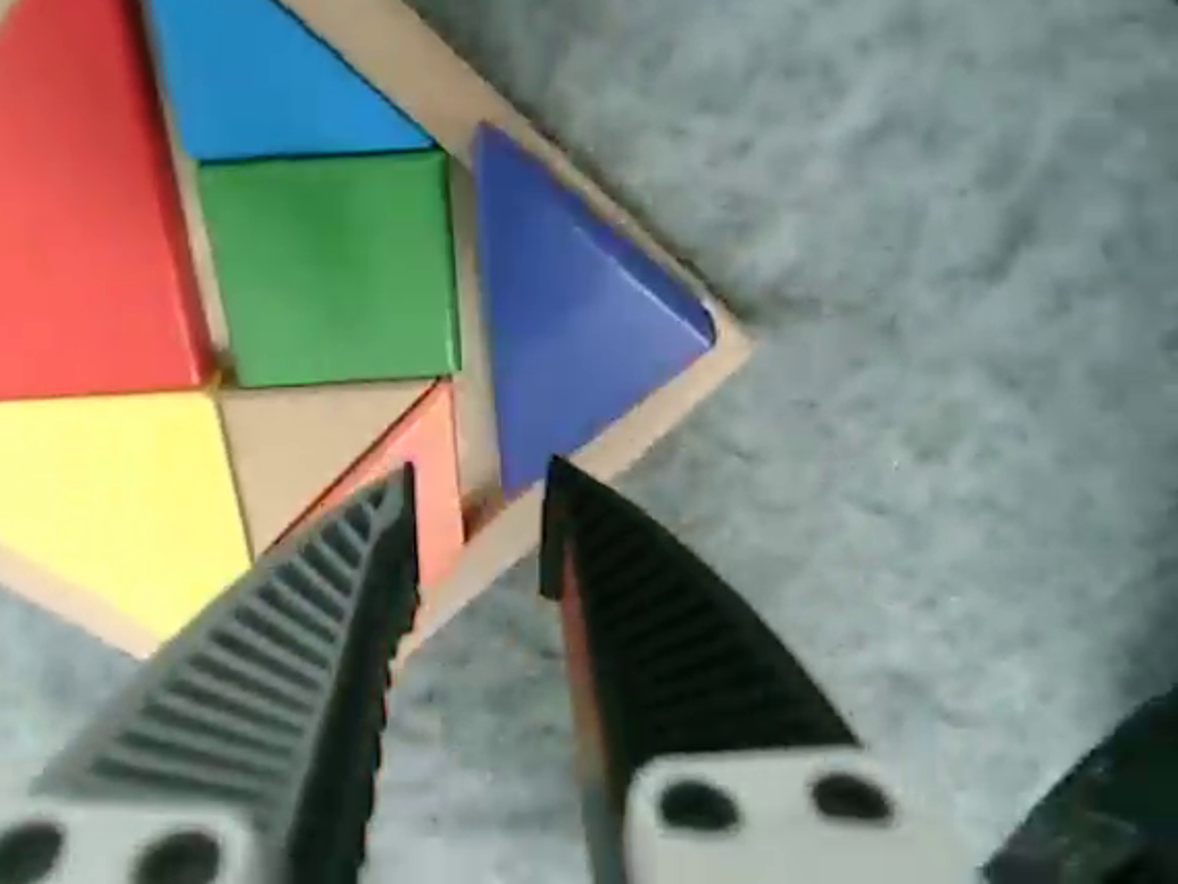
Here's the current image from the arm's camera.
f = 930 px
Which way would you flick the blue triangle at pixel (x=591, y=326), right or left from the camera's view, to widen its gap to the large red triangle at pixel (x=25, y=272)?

right

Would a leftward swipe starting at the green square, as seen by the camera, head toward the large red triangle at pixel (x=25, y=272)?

yes

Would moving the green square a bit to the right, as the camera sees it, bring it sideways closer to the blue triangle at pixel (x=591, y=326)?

yes

